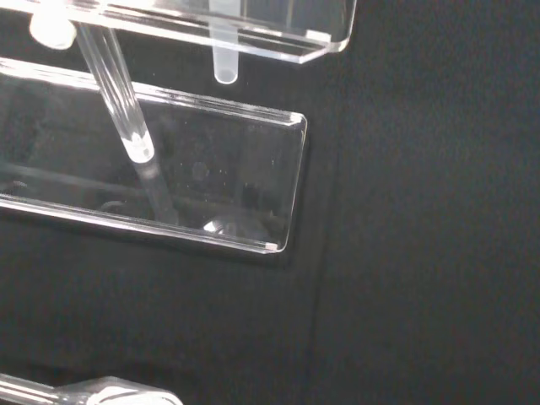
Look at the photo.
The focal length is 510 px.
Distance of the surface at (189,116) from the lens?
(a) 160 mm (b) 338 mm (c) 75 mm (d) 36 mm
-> (b) 338 mm
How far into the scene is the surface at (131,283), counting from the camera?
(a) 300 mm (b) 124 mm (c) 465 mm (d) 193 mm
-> (a) 300 mm
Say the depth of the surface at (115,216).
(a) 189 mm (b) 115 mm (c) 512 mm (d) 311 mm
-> (d) 311 mm
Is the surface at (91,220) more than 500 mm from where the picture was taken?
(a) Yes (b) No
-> (b) No
